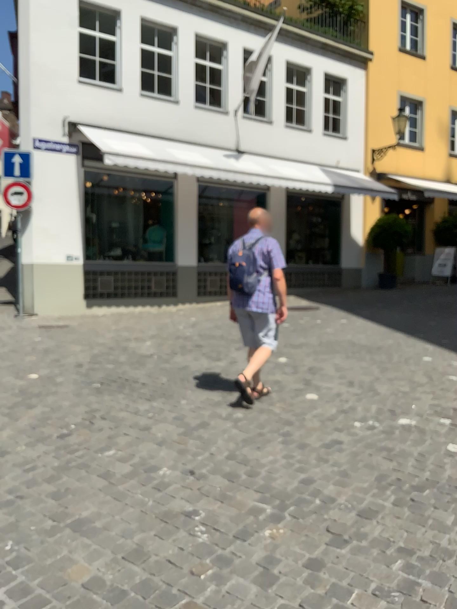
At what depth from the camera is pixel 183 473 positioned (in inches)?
119

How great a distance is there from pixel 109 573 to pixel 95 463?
1088 mm

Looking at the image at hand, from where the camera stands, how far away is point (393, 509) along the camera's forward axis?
266 centimetres

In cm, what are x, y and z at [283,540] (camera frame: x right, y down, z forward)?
(25, 109, 237)

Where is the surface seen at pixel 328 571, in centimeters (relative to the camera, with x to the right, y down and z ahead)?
(41, 112, 215)

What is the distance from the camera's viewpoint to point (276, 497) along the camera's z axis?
9.02 ft

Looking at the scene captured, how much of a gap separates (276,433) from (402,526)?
4.21ft

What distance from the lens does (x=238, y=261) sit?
4207 millimetres

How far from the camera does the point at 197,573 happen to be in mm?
2143

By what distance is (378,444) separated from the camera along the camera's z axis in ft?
11.5

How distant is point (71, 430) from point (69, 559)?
1540 mm

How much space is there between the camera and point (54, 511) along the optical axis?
2617 mm

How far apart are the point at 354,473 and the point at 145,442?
1.39m

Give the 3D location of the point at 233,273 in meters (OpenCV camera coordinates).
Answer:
(0.03, -0.24, 4.26)

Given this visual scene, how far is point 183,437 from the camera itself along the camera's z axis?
3.57 metres

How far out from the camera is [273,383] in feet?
16.1
